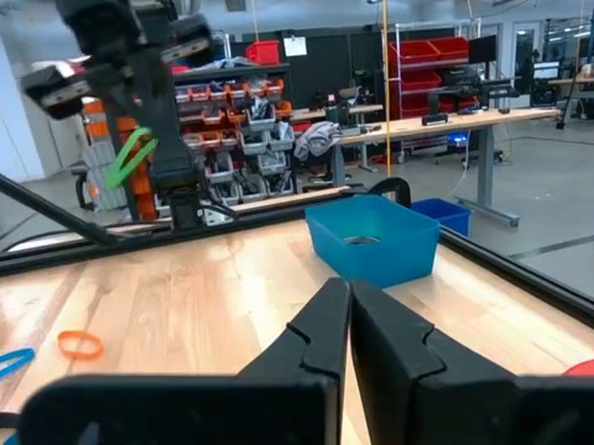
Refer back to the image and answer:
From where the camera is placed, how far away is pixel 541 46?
4802 millimetres

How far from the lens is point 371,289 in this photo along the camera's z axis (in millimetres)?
94

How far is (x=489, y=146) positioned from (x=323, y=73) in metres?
1.974

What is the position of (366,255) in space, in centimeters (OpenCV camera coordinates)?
(8.2, 3.9, 46.9)

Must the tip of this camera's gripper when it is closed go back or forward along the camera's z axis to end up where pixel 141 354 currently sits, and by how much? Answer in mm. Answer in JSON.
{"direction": "forward", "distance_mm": 305}

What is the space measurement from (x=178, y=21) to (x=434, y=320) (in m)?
0.393

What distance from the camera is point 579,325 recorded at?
0.372 meters

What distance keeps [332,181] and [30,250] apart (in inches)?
85.18

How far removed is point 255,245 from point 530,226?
263.0 centimetres

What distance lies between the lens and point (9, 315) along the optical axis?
533 mm

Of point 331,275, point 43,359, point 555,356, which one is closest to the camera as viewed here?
point 555,356

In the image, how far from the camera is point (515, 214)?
2.954 metres

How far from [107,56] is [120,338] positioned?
0.296m

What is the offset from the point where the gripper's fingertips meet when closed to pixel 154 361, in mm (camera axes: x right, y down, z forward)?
(-156, 120, 291)

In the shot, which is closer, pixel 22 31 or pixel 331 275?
pixel 331 275

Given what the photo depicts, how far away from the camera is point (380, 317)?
7.8cm

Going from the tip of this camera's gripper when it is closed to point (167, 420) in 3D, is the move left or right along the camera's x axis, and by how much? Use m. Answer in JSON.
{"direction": "left", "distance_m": 0.024}

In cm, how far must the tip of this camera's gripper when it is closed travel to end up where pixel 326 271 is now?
44.6

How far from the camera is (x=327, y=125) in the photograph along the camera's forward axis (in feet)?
7.604

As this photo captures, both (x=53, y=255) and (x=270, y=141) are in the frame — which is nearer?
(x=53, y=255)

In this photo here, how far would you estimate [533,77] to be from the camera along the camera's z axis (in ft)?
15.890

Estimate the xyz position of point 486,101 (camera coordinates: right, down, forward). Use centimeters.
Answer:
(162.4, -103.0, 337.3)

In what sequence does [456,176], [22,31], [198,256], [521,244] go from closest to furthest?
[198,256] < [521,244] < [456,176] < [22,31]

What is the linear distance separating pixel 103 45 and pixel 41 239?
555mm

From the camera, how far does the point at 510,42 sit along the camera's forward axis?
4.776m

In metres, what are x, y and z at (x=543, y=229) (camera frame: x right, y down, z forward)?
(1.657, 0.047, 2.632)

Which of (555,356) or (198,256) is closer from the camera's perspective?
(555,356)
